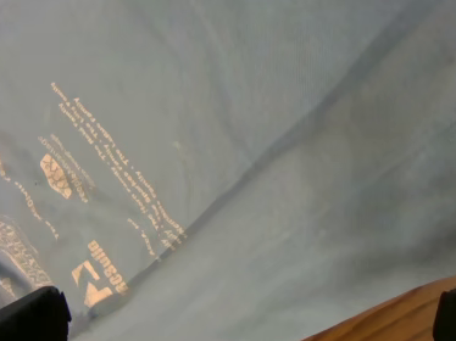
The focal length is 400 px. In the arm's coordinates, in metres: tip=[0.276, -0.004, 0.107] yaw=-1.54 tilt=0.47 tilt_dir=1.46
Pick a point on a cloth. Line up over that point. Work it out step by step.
Cloth: pixel (228, 137)
Where the gripper would land: (359, 160)
Gap right in the picture ≈ -0.074 m
Gap up in the picture ≈ 0.001 m
Picture right, in the arm's axes = (cos(yaw), sin(yaw)) = (cos(-1.54), sin(-1.54)) = (0.031, -1.000)
Picture up, in the arm's axes = (-sin(yaw), cos(yaw)) = (1.000, 0.031)
Move = gap right · picture right + gap up · picture up = -0.074 · (0.031, -1.000) + 0.001 · (1.000, 0.031) = (-0.001, 0.074) m
Goal = tip + move = (0.276, -0.004) + (-0.001, 0.074) = (0.275, 0.070) m
Distance to move = √((-0.001)² + 0.074²) = 0.074 m
Lined up before the move (within 0.02 m)? 0.074 ≥ 0.02, so no
